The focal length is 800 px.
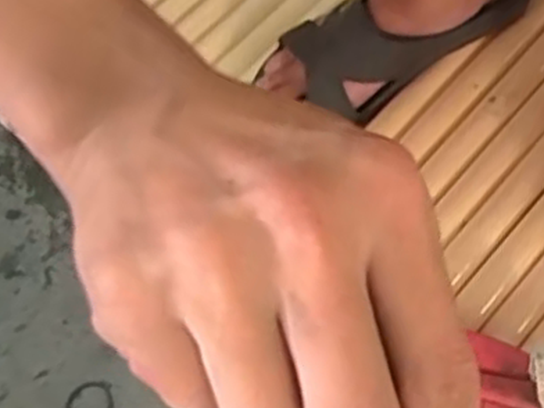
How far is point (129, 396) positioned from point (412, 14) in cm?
35.3

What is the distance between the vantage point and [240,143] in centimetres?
18.3

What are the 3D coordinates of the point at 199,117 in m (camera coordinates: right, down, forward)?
(-0.017, -0.021, 0.200)

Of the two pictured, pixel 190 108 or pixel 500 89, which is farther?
pixel 500 89

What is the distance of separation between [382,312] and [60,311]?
51.7 cm

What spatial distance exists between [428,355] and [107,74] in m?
0.112

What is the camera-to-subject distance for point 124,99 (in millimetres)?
211

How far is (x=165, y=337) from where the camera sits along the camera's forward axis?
0.564ft

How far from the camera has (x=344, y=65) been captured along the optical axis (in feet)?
2.032

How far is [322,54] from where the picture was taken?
631mm

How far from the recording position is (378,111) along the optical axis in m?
0.631

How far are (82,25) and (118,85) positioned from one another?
0.072 feet

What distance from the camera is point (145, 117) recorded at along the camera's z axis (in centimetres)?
20.6

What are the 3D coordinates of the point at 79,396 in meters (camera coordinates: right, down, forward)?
(-0.142, 0.144, 0.611)

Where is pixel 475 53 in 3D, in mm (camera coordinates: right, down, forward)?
(165, -122, 637)

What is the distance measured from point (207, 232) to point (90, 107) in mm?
65

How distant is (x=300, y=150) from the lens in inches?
6.81

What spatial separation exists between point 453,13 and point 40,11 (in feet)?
1.420

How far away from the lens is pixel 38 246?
0.677m
